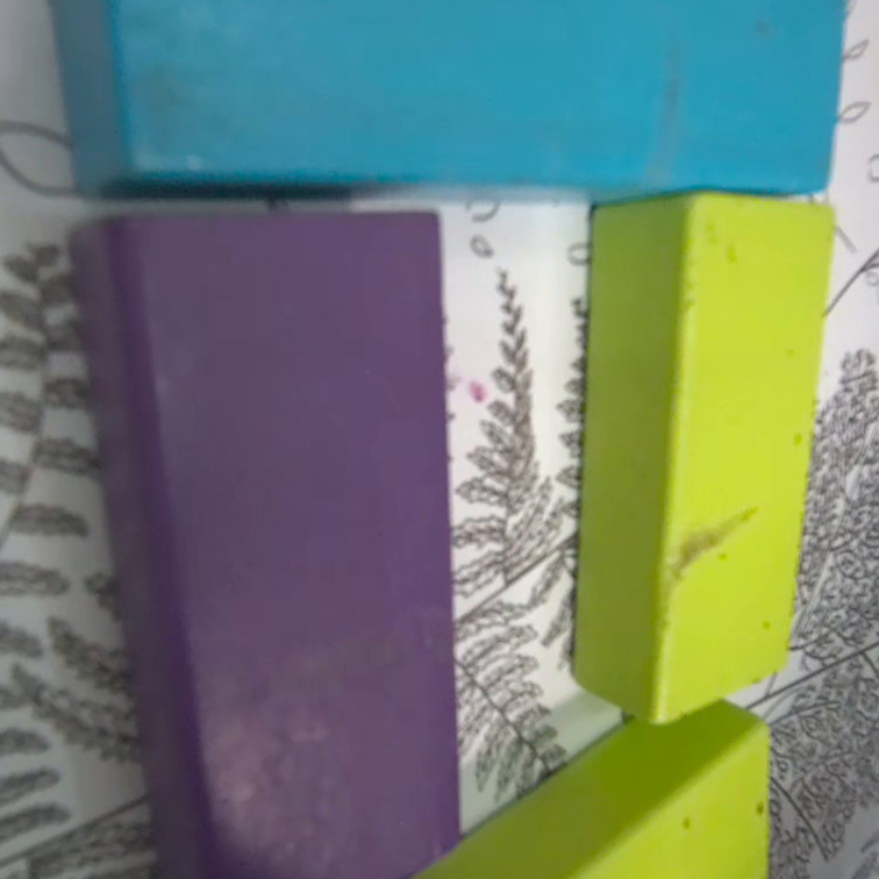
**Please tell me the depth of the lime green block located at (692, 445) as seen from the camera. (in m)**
0.092 meters

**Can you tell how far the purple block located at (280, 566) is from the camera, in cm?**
6.4 centimeters

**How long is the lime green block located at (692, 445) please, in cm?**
5.9 centimeters

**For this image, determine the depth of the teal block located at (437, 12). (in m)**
0.063 meters

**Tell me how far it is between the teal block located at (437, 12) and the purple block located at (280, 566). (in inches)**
1.7 inches

